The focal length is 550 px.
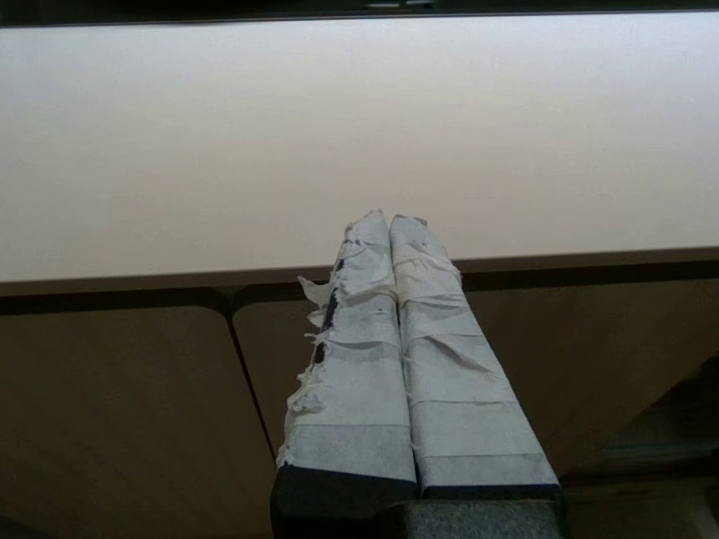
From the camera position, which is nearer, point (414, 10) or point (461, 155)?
point (461, 155)

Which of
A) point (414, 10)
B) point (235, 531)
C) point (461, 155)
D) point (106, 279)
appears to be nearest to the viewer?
point (106, 279)

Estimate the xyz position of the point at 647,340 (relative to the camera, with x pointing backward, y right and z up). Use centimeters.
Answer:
(-43.9, 22.9, -5.6)

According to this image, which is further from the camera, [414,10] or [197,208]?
[414,10]

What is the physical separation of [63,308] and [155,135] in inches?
5.32

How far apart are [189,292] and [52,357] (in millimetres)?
132

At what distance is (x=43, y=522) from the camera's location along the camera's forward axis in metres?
0.837

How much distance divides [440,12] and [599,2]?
0.150 m

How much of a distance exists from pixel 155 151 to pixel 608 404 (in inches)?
18.98

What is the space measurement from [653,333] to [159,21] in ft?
1.582

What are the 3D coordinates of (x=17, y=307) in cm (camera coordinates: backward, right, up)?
(-34.1, -22.0, -2.4)

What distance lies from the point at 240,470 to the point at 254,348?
0.328 metres

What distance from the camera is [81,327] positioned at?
35.8cm

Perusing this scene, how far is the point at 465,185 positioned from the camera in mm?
366

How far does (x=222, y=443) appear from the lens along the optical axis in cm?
57.2

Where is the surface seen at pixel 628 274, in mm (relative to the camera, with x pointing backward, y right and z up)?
(-367, 178, -3)

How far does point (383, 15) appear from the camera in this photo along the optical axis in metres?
0.478

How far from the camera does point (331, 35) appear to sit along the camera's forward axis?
457 mm

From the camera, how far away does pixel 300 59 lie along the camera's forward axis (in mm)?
436

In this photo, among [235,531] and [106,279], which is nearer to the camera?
[106,279]

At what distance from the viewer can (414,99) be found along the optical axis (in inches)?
16.28

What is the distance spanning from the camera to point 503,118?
0.406 m

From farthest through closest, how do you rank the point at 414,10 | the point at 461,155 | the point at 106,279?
the point at 414,10 > the point at 461,155 > the point at 106,279
